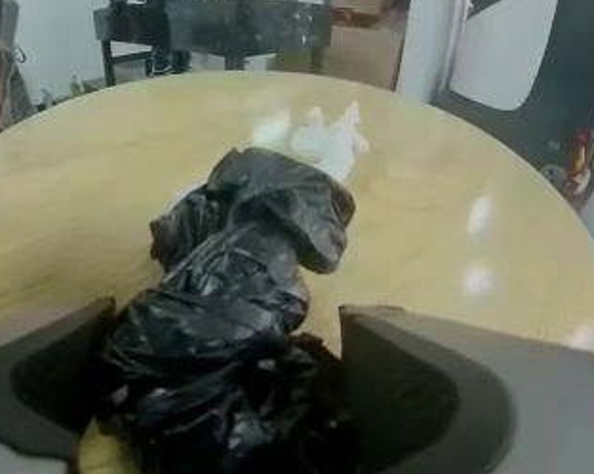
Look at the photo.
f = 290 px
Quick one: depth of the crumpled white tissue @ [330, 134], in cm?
Approx. 22.2 cm.
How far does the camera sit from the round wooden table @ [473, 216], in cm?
Approx. 20.7 cm.
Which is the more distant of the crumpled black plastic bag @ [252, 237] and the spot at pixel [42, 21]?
The spot at pixel [42, 21].
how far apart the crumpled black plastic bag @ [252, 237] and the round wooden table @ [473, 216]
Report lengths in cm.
Approx. 17.6 cm.
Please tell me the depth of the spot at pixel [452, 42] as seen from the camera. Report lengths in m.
Approx. 1.384 m.
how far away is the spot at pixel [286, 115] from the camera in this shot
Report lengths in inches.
Approx. 12.2 in.
